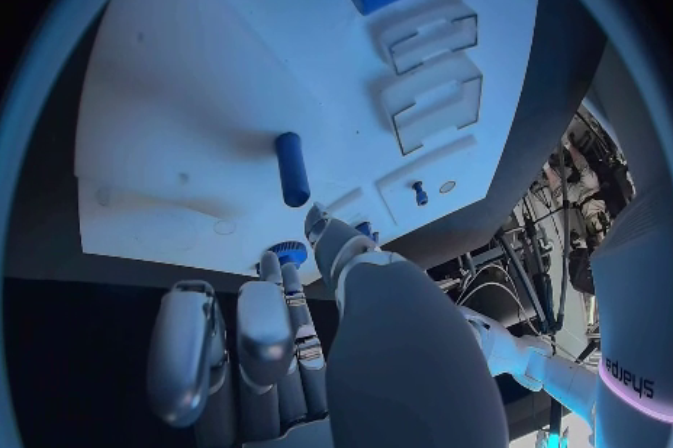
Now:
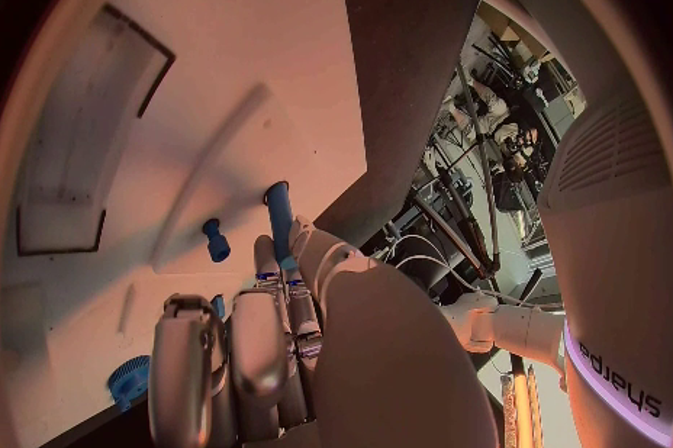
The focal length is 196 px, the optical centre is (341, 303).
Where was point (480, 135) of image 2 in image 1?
[567, 202]
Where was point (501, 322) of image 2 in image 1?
[552, 367]
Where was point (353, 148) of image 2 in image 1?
[485, 180]
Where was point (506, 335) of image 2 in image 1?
[554, 380]
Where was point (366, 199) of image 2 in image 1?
[473, 219]
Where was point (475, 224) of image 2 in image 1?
[547, 279]
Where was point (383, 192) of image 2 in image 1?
[485, 219]
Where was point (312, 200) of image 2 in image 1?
[452, 201]
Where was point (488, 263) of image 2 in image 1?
[551, 320]
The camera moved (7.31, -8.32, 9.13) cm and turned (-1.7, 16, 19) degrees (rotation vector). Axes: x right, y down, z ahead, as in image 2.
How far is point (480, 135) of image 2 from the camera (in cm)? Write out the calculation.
Same point in image 1: (567, 202)
Lens distortion: too large to triangulate
Depth by eye ≈ 44.1 cm
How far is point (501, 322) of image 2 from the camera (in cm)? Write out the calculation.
Same point in image 1: (552, 367)
Lens distortion: too large to triangulate
Depth by eye ≈ 36.6 cm
